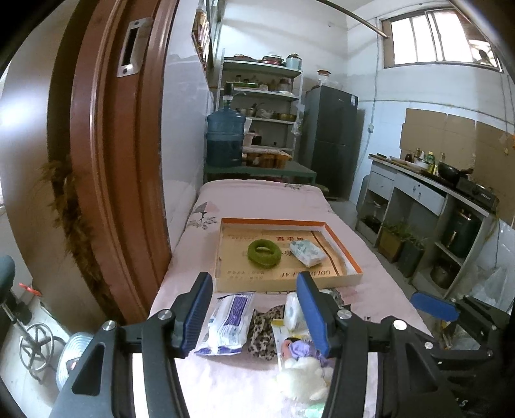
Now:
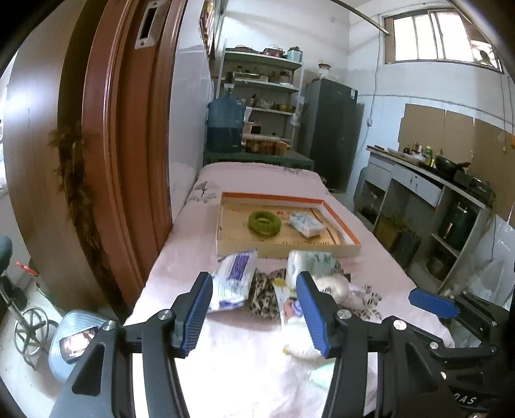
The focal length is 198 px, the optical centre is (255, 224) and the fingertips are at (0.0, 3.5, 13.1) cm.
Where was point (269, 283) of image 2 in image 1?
[267, 323]
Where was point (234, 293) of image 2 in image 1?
[232, 340]
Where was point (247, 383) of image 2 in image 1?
out of view
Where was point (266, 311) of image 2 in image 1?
[264, 353]
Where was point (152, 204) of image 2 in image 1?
[148, 237]
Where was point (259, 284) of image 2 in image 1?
[257, 327]
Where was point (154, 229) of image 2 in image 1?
[152, 263]
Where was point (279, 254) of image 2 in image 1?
[279, 288]
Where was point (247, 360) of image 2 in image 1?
[245, 398]
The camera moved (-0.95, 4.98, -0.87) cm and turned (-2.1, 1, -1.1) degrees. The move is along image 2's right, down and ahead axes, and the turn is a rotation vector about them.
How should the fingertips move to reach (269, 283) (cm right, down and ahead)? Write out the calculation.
In image 1: (267, 323)
Lens distortion: too large to triangulate
Depth by eye ≈ 27.1 cm
Right of the camera ≈ 2.0 cm
Down from the camera ≈ 8.3 cm
From the fingertips = (right, down, depth) - fingertips = (2.0, 8.3, 27.1) - (0.0, 3.5, 13.1) = (2.0, 4.8, 14.0) cm
Between the fingers? no
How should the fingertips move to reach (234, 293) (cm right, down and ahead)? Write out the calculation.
In image 1: (232, 340)
Lens distortion: too large to triangulate
Depth by eye ≈ 22.0 cm
Right of the camera ≈ -2.4 cm
Down from the camera ≈ 8.0 cm
From the fingertips = (right, down, depth) - fingertips = (-2.4, 8.0, 22.0) - (0.0, 3.5, 13.1) = (-2.4, 4.5, 8.9) cm
Between the fingers? no
